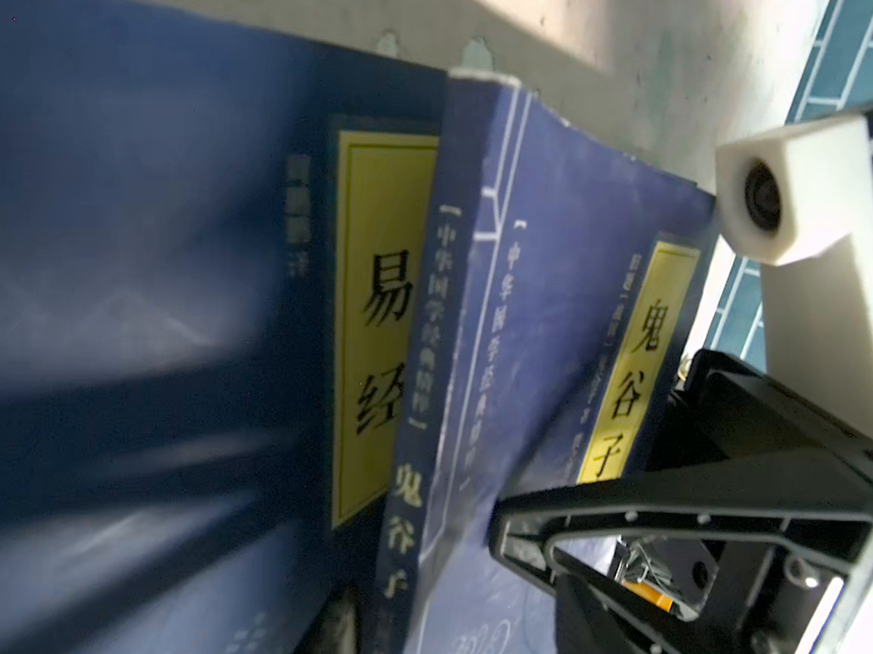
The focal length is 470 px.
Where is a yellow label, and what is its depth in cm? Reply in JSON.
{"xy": [386, 164], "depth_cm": 9.6}
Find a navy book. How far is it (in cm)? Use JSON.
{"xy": [571, 240], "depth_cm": 9.4}
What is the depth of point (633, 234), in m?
0.12
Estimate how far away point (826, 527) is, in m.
0.11
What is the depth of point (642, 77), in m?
0.20
